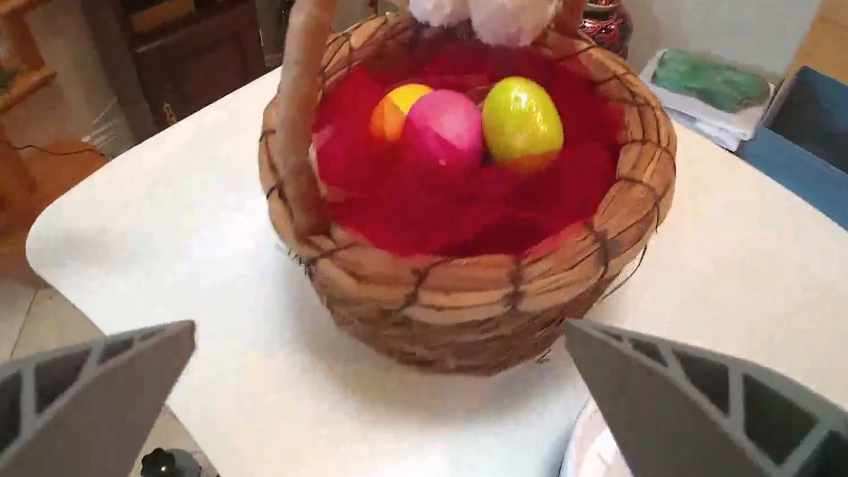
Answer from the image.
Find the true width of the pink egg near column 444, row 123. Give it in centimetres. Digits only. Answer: 3.9
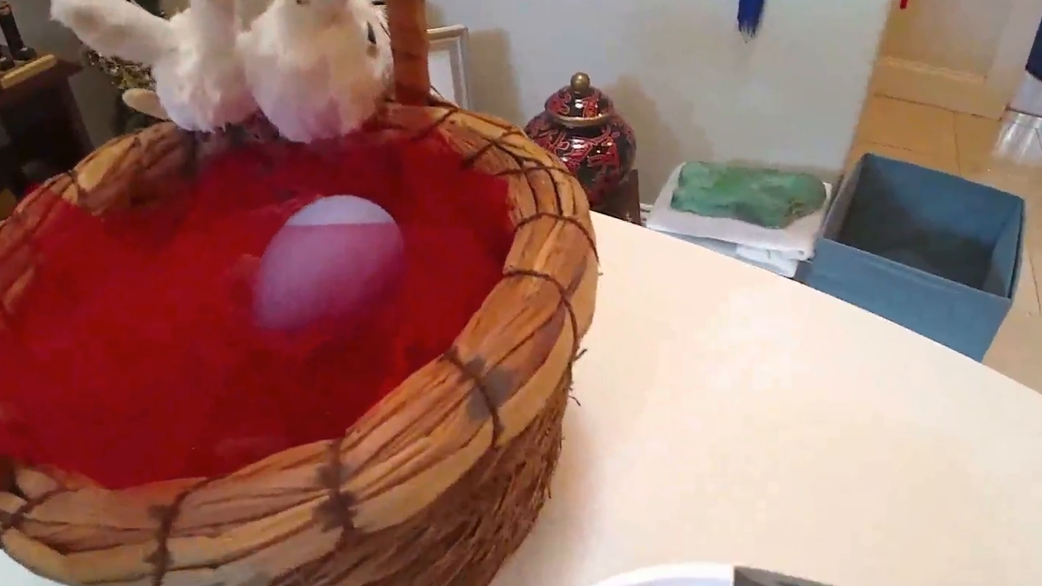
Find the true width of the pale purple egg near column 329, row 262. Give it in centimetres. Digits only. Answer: 4.2
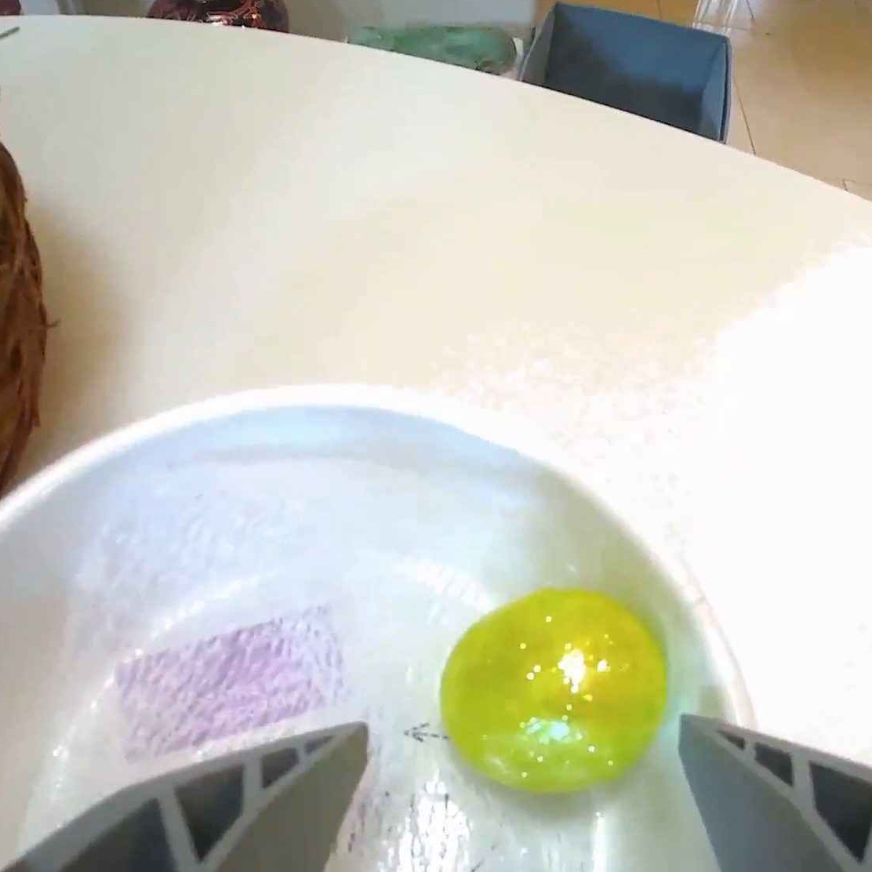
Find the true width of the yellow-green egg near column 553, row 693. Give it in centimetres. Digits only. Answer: 3.9
